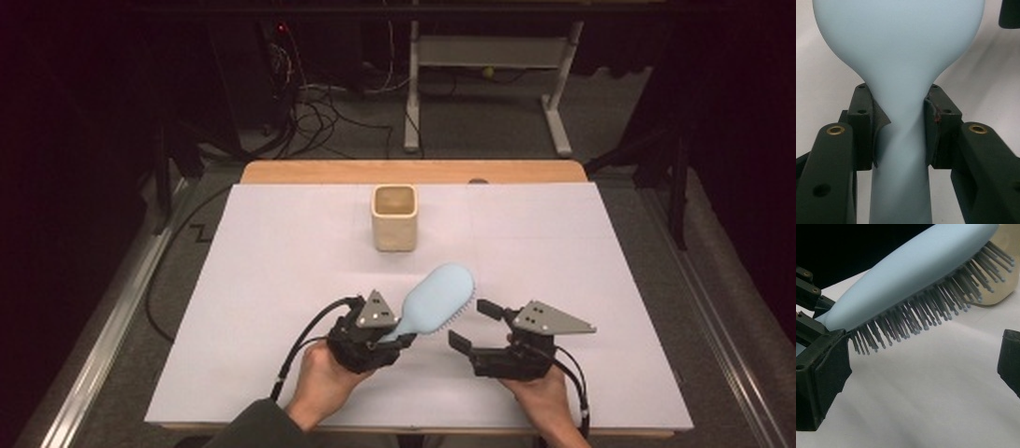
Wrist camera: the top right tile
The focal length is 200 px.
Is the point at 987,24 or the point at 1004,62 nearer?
the point at 1004,62

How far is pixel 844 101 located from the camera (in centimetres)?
17.7

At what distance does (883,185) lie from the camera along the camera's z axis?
9.4 centimetres

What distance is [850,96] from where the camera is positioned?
180 mm

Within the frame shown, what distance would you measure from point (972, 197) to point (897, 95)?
5.2 cm

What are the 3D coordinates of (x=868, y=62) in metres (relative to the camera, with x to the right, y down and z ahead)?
(-0.018, -0.023, 0.092)

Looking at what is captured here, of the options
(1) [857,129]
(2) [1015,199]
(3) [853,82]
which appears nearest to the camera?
(2) [1015,199]

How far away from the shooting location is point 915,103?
9.8 cm

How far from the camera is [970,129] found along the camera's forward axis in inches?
3.27

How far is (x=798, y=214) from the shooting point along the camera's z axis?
4.3cm

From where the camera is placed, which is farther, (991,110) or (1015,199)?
(991,110)

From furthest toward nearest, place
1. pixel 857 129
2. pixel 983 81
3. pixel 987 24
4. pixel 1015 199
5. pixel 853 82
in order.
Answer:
pixel 987 24
pixel 983 81
pixel 853 82
pixel 857 129
pixel 1015 199

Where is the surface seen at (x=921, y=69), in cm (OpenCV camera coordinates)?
(0.6, -2.0, 9.5)

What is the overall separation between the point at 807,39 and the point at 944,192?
19.7 centimetres

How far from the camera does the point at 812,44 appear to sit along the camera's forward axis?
0.659 feet

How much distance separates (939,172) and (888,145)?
0.264ft

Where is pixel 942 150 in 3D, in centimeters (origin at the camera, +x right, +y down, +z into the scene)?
(1.5, 1.7, 8.9)

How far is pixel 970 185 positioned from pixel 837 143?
0.163 ft

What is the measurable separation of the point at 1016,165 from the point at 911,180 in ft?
0.15

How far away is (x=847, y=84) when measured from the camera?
0.19 metres

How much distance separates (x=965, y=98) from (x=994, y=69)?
5.1 cm

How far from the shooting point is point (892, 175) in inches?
3.68

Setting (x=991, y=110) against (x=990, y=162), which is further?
(x=991, y=110)
